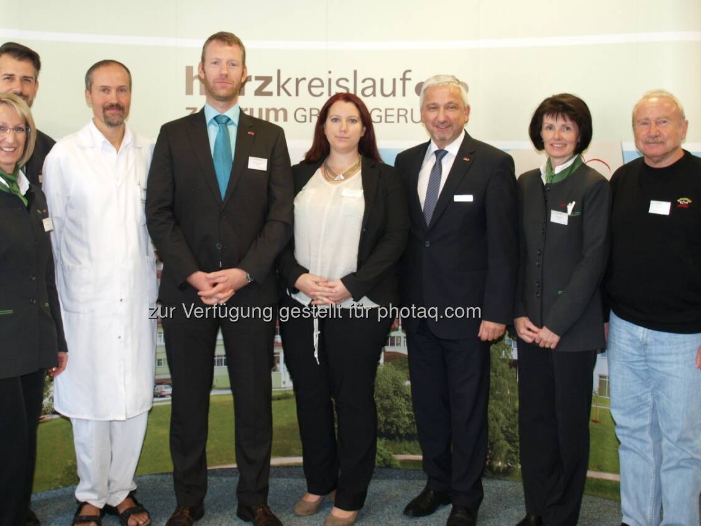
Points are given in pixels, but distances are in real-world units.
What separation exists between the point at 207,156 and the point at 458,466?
1857mm

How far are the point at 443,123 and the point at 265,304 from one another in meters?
1.17

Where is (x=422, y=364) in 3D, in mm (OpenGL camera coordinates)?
(349, -492, -3364)

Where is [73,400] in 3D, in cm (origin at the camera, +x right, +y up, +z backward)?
(-127, -63, -312)

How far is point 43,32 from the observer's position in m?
3.66

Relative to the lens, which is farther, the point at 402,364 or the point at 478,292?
the point at 402,364

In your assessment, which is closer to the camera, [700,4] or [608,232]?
[608,232]

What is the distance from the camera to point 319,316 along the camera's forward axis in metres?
3.14

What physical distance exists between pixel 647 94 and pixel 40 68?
2952mm

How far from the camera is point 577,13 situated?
3.77 meters

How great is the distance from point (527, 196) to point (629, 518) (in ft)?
5.01

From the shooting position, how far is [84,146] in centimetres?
307

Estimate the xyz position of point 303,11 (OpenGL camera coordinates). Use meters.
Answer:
(-0.27, 1.42, -3.90)

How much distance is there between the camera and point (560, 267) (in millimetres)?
3014

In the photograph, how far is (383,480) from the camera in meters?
3.97

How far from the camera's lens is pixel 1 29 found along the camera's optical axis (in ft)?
11.7

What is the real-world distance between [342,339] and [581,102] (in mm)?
1480

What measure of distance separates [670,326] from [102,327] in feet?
7.98

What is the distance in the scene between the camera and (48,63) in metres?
3.69

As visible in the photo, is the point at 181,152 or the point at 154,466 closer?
the point at 181,152

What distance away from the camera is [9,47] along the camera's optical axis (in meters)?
3.18
